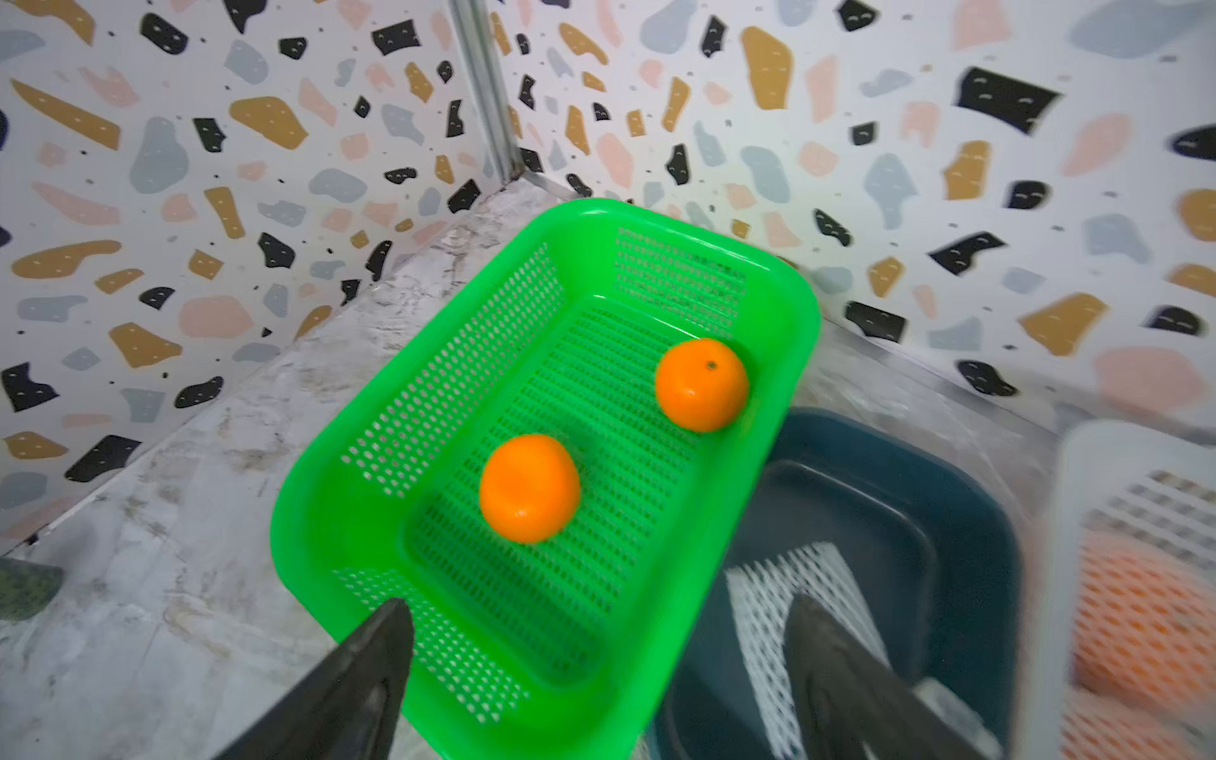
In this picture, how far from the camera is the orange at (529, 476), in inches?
11.9 inches
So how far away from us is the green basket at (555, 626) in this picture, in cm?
30.7 centimetres
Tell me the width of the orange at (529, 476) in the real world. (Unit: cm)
7.2 centimetres
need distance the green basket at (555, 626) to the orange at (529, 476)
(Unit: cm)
10.4 centimetres
